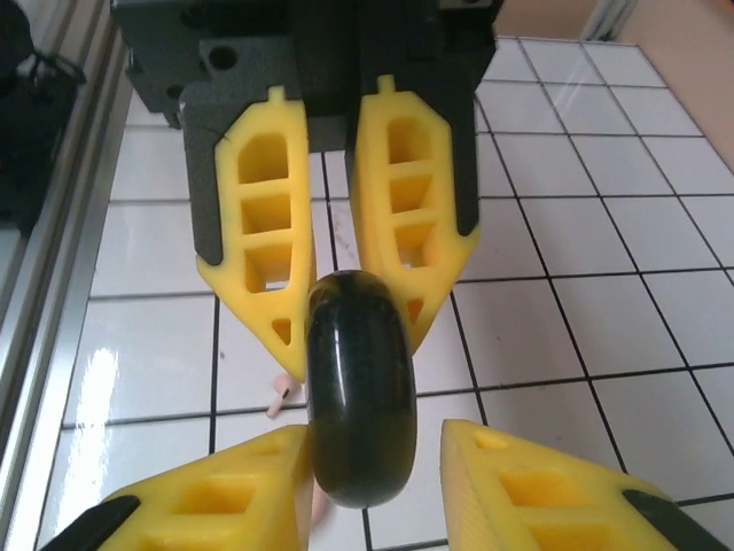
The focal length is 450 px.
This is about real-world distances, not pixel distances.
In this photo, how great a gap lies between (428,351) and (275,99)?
0.298m

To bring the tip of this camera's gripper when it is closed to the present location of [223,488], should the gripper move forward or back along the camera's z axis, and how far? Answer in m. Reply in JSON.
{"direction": "back", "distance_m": 0.022}

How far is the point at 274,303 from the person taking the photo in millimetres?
102

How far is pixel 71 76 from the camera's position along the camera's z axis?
461 mm

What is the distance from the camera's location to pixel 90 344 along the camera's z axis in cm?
33.5

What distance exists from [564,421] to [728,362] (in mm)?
182

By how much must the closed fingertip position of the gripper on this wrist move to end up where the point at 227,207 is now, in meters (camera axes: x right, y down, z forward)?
(-0.032, -0.050, 0.005)

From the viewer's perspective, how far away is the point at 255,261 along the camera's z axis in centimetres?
10.5

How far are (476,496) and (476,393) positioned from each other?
30.8cm

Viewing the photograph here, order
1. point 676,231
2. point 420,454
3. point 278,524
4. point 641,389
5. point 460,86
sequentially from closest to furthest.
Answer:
point 278,524 → point 460,86 → point 420,454 → point 641,389 → point 676,231

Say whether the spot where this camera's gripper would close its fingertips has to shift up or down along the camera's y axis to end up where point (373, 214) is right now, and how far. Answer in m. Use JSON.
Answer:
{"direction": "up", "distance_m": 0.050}

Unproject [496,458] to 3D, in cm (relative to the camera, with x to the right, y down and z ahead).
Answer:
(2.1, 2.8, 7.2)

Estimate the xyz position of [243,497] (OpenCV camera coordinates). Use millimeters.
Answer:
(-19, 34, 70)

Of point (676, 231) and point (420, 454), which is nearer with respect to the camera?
point (420, 454)

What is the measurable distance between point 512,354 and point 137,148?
1.320 ft

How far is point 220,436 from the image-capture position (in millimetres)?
314

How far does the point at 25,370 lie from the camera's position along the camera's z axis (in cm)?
32.2

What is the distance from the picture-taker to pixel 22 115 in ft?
1.271

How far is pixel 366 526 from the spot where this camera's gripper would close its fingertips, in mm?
241

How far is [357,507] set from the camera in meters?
0.085

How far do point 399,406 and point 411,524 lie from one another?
0.868ft

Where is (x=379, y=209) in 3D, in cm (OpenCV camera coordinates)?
(0.3, -1.6, 10.3)

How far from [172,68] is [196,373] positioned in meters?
0.265

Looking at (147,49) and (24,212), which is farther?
(24,212)

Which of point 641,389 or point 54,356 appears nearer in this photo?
point 54,356

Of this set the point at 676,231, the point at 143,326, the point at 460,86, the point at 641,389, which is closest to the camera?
the point at 460,86

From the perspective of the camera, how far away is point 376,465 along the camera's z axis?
78mm
